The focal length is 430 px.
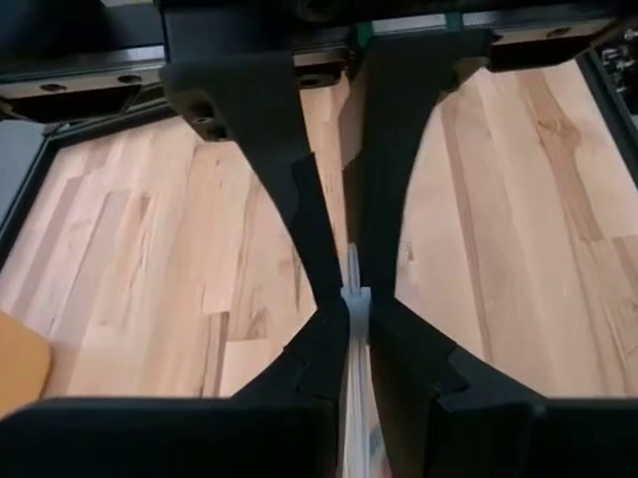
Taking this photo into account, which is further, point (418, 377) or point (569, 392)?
point (569, 392)

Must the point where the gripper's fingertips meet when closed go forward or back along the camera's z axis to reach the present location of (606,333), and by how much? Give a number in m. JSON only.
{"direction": "forward", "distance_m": 0.198}

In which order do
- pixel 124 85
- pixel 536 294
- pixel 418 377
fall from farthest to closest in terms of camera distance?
pixel 536 294 > pixel 124 85 > pixel 418 377

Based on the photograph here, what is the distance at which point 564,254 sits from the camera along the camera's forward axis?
1.139 ft

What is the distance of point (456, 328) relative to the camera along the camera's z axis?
34.3 cm

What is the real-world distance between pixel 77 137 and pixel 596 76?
2.321 feet

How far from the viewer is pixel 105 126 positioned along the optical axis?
2.171 feet

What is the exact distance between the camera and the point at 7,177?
2.42 m

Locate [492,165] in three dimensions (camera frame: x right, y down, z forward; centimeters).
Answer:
(16.7, -7.1, 41.5)

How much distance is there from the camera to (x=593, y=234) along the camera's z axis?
349mm

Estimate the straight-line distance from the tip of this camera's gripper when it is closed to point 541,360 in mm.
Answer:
262

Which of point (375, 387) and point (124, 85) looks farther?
point (124, 85)

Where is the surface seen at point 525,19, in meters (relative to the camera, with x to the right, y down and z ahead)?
(0.055, -0.059, 0.115)

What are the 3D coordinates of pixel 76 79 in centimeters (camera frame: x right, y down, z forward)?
(-6.2, -4.1, 11.0)

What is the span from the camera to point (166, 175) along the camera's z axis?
22.24 inches

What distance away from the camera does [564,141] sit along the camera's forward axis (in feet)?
1.33

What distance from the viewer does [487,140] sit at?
434 millimetres

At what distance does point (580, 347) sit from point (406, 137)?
0.924 feet

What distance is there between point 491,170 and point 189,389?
34.8cm

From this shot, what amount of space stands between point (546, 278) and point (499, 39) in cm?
27.1

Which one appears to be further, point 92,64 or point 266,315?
point 266,315

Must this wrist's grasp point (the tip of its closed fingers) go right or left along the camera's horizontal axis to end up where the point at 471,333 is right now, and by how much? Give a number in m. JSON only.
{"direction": "right", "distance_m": 0.110}

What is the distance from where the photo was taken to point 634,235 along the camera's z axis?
0.34 metres

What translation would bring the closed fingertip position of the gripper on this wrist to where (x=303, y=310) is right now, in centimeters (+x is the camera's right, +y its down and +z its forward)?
(-2.3, 4.5, 28.5)

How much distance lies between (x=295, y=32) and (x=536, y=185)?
344mm

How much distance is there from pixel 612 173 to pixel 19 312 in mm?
651

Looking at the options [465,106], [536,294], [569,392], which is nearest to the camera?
[569,392]
